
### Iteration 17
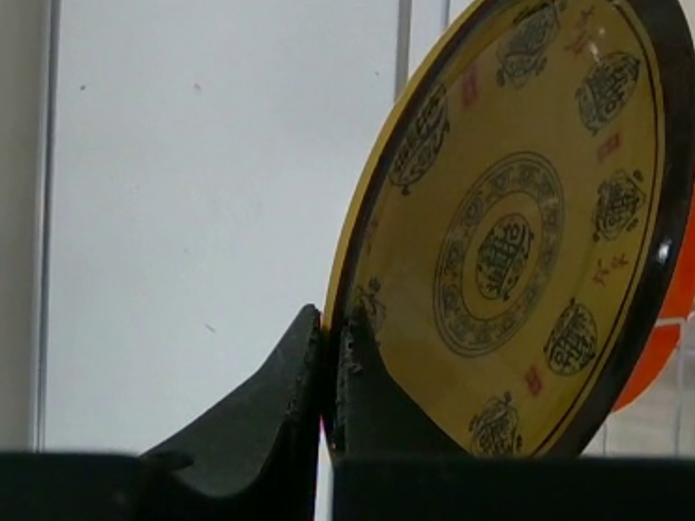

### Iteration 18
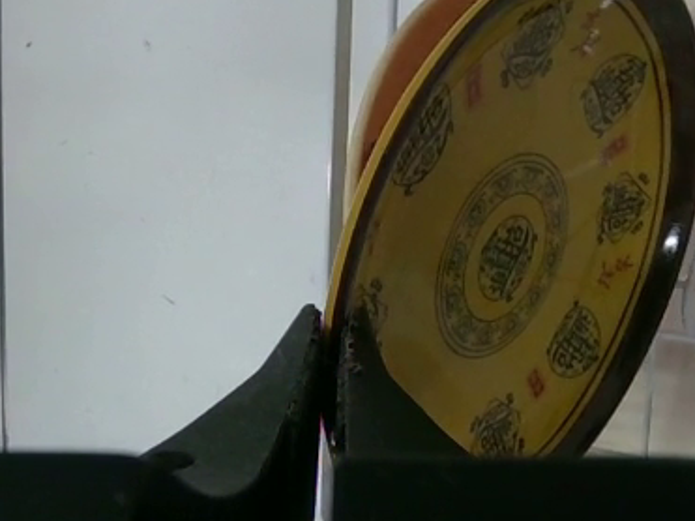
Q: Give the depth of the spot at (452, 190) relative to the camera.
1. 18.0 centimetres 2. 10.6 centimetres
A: 1
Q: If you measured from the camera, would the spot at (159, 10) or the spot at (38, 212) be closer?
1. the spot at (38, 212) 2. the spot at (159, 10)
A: 2
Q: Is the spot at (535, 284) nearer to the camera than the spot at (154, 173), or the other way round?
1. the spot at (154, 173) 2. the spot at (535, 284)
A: 2
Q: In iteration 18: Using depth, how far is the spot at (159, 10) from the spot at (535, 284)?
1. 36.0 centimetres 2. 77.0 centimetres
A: 1
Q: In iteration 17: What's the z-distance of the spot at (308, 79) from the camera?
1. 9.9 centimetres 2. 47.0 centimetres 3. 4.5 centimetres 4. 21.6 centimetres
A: 2
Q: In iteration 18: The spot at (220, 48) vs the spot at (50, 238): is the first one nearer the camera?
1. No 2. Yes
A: 2
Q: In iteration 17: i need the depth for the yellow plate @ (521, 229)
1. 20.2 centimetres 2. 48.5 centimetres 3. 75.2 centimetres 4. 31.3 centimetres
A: 1
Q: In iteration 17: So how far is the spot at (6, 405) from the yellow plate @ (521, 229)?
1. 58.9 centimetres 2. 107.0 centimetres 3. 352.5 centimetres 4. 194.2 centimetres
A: 1
